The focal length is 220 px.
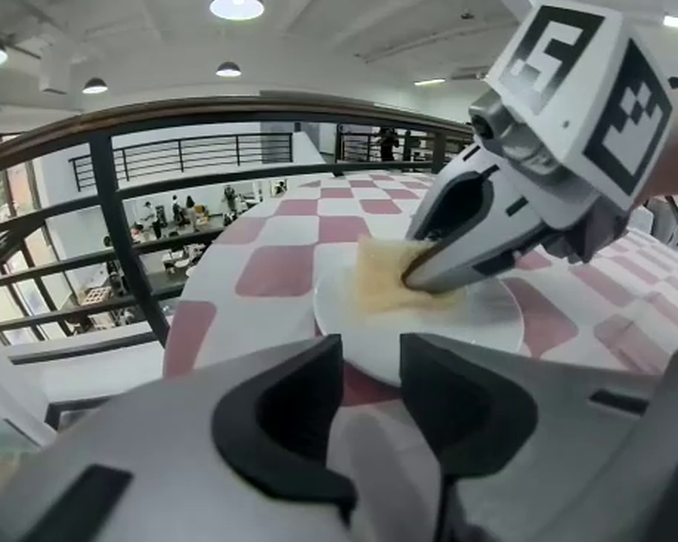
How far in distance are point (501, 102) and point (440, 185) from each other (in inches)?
2.93

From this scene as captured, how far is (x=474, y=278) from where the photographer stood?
0.409 ft

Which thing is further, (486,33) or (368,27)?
(368,27)

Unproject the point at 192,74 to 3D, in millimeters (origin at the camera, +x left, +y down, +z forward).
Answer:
(3459, -4104, 3375)

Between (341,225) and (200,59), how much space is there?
602.4 centimetres

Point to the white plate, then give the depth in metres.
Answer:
(485, 324), 0.131 metres

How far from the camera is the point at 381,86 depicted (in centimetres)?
481.9

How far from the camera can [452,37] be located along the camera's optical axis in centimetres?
249.4

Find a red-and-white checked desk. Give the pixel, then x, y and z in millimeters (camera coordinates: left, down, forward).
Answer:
(276,272), at (56, 2, 202)

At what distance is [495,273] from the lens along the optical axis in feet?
0.38

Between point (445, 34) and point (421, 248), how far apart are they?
533.5cm

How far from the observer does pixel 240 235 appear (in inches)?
10.38

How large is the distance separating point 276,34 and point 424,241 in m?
6.18

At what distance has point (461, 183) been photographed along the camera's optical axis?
0.13 metres

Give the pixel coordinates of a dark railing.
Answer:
(123,143)

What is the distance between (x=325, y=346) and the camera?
9.2cm

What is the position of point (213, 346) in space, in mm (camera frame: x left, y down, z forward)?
(79, 49, 136)

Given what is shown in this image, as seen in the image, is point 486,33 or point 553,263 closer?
point 553,263

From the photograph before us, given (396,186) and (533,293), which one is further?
(396,186)

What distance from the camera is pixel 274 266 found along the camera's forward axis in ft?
0.69
